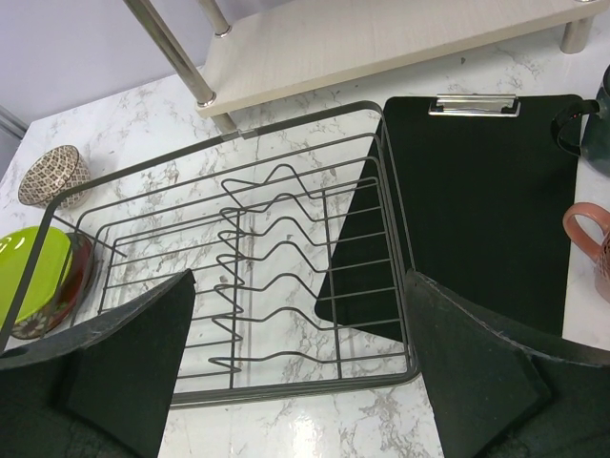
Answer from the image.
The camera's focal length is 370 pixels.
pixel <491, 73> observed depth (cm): 45.9
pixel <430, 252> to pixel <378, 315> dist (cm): 8.3
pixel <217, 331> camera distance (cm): 41.7
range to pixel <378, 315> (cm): 36.2
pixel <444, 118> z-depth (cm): 44.9
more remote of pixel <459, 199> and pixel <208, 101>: pixel <208, 101>
